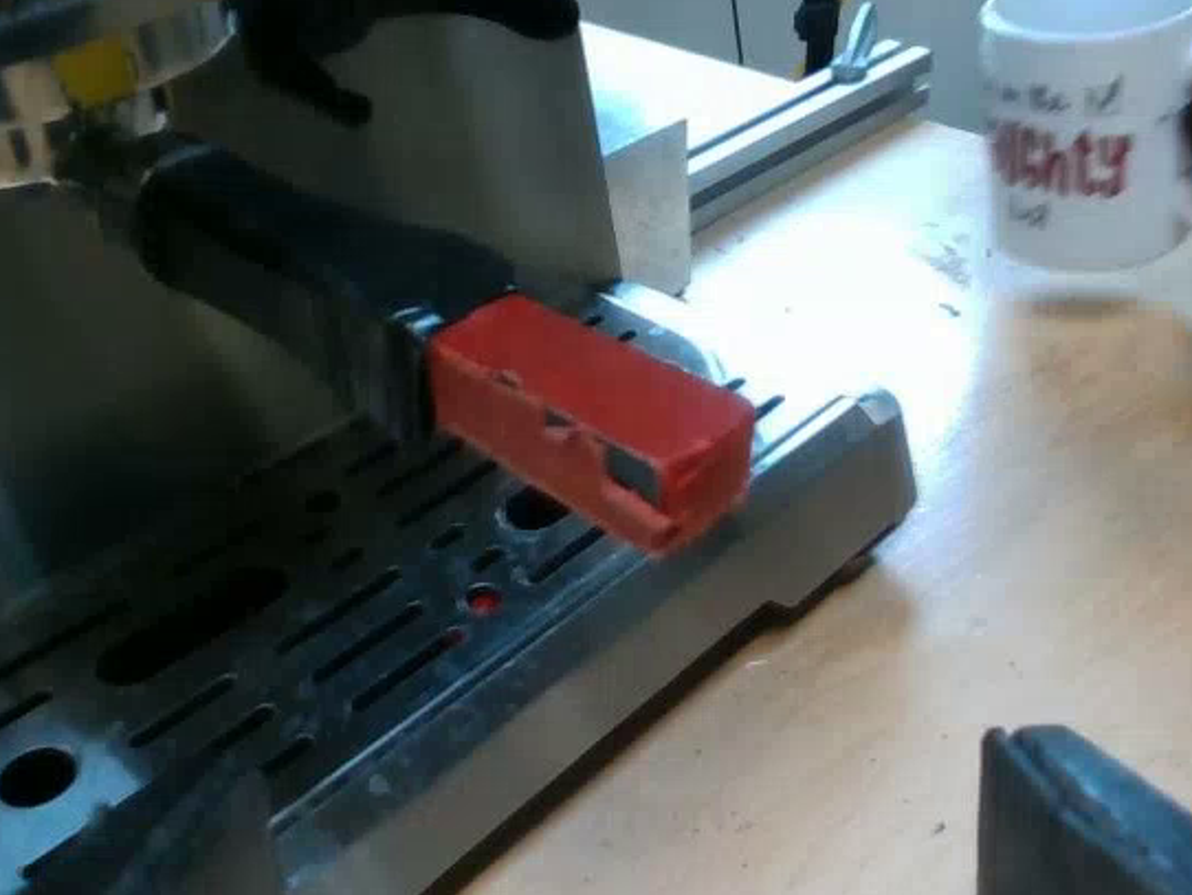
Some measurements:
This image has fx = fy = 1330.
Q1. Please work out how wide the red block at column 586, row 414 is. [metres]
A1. I'd estimate 0.024 metres.

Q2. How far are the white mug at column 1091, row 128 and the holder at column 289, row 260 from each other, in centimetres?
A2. Roughly 38.7 centimetres in a straight line.

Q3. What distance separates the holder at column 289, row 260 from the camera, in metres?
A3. The camera is 0.206 metres from the holder at column 289, row 260.

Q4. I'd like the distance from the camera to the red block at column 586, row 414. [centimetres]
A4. It's roughly 17.6 centimetres from the lens.

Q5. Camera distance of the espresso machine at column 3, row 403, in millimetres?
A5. I'd estimate 329 millimetres.

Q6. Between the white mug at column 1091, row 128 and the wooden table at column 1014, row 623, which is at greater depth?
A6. Probably the white mug.

